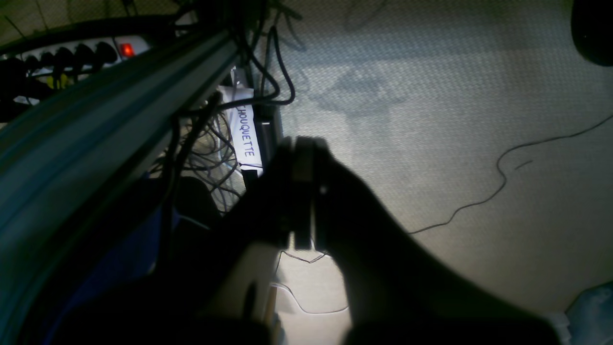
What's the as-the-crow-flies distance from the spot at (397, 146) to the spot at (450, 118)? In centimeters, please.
12.3
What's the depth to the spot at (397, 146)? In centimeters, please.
61.1
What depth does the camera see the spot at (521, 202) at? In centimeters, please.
69.1
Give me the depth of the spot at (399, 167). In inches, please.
25.3
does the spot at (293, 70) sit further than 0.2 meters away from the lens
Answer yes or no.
Yes
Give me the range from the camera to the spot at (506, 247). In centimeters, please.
78.5
